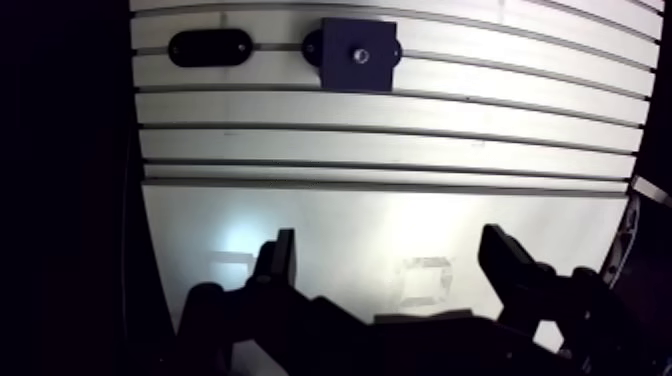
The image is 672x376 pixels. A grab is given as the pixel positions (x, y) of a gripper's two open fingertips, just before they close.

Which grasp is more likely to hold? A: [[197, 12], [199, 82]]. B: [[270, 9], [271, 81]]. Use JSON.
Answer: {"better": "A", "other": "misses"}

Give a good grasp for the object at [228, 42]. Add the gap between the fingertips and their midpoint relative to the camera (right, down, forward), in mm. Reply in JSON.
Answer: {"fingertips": [[210, 72], [211, 20]], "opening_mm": 65, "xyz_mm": [-132, -174, 423]}

